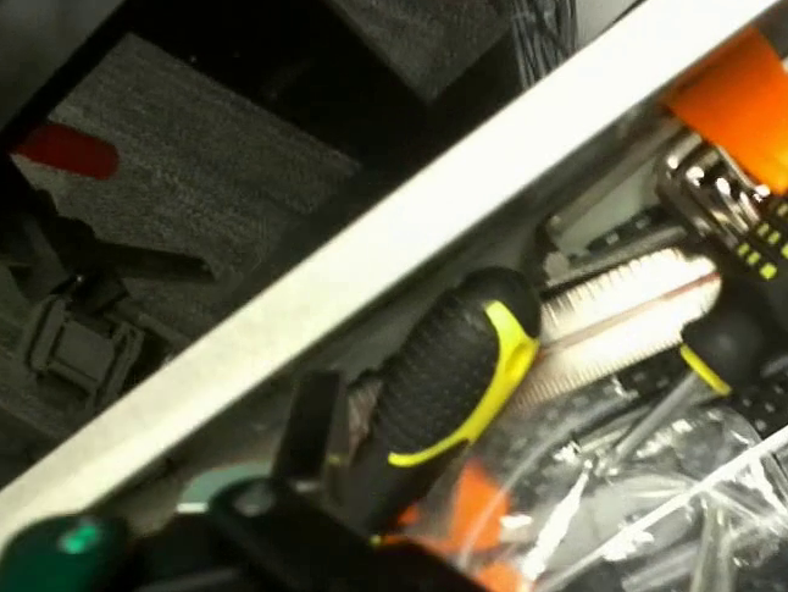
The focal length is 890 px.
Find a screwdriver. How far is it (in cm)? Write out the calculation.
Position in the image: (451, 374)
Endpoints: (388, 360), (479, 433)
Span in pixels = sqrt((479 - 388)**2 + (433 - 360)**2) = 117 px
Actual span ~ 3.1 cm
Distance from the camera = focal length * actual span / span in pixels = 890 * 3.1 / 117 = 23.6 cm
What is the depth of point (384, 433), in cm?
23.5
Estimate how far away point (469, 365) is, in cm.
23.0
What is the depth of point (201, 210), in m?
1.125
